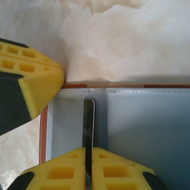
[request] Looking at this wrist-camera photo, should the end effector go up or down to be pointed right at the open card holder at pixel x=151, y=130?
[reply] up
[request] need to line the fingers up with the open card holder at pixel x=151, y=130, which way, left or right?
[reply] right
